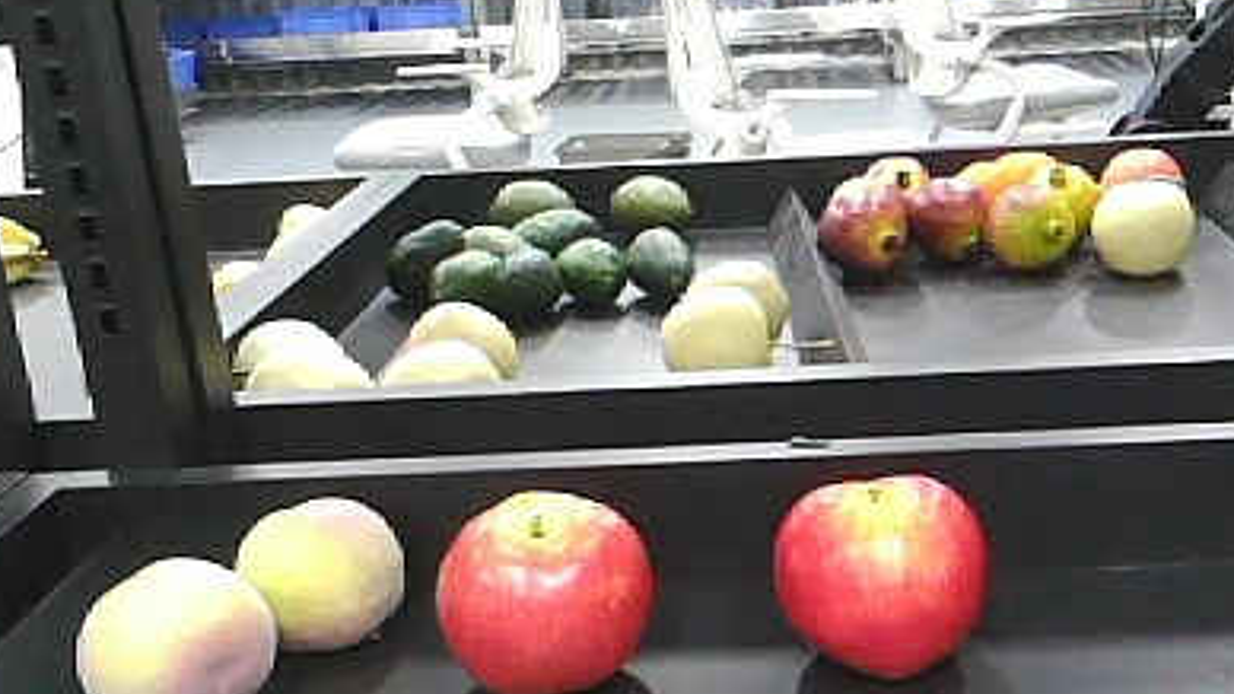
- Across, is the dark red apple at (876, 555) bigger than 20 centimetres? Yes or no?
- no
